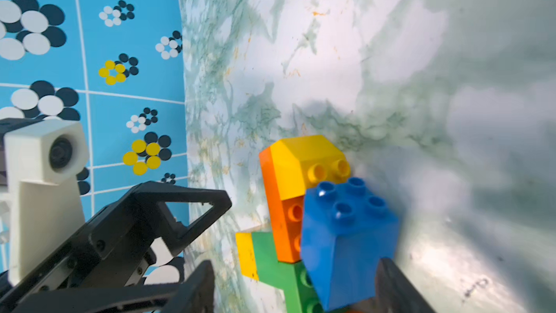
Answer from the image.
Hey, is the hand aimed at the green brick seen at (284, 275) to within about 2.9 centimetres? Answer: nope
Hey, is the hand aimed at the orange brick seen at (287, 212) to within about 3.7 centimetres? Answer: yep
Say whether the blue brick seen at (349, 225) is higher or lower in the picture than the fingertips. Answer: higher
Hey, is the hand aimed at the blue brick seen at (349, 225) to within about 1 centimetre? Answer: nope
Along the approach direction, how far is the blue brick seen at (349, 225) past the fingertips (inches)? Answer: 0.5 inches
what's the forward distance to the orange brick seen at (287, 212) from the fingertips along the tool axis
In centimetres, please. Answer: 4.7 centimetres
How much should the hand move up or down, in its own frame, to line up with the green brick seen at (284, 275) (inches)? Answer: down 1.9 inches
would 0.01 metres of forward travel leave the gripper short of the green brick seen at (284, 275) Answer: yep
